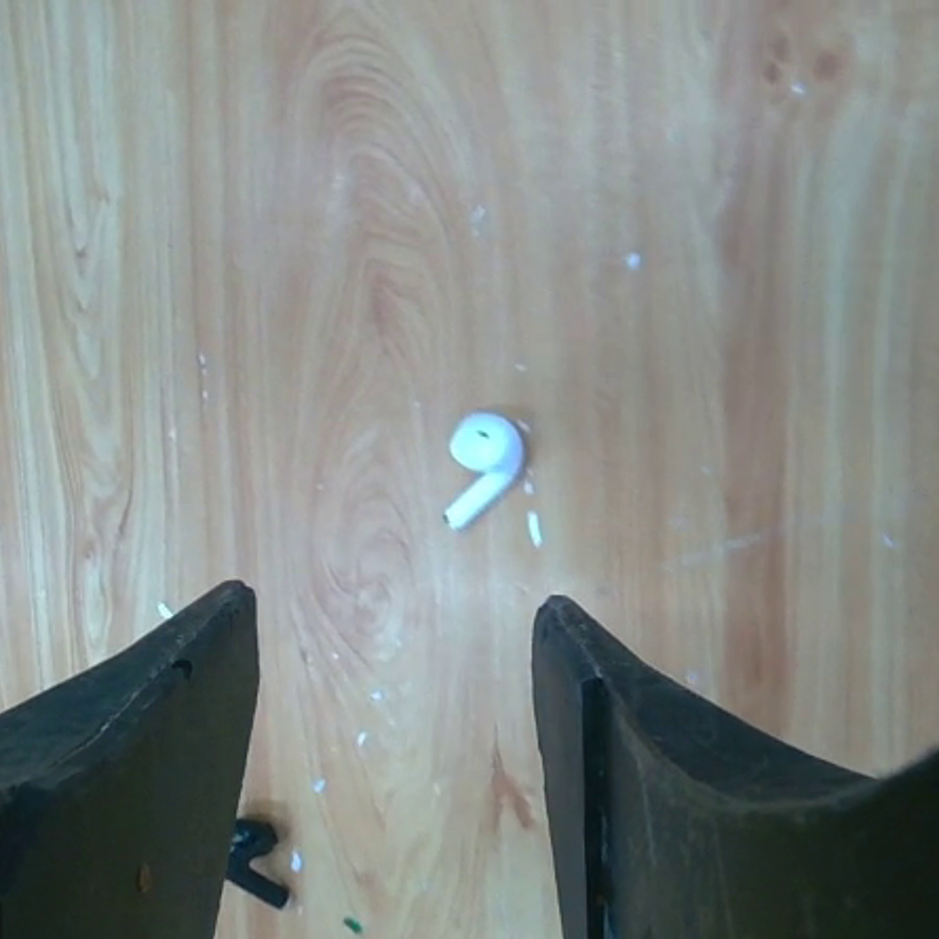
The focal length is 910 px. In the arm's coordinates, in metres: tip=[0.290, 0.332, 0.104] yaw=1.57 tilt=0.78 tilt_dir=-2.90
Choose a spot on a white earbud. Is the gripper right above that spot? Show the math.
White earbud: at (490, 442)
Spot straight below the gripper: (493, 525)
Error right in the picture ≈ 0.000 m
Error up in the picture ≈ 0.022 m
Picture right, in the arm's axes = (cos(yaw), sin(yaw)) = (cos(1.57), sin(1.57)) = (0.001, 1.000)
Picture up, in the arm's axes = (-sin(yaw), cos(yaw)) = (-1.000, 0.001)
Move = error right · picture right + error up · picture up = 0.000 · (0.001, 1.000) + 0.022 · (-1.000, 0.001) = (-0.022, 0.000) m
New position = tip + move = (0.290, 0.332) + (-0.022, 0.000) = (0.268, 0.332) m
Distance to move = √((-0.022)² + 0.000²) = 0.022 m
Lined up (within 0.02 m)? 0.022 ≥ 0.02, so no
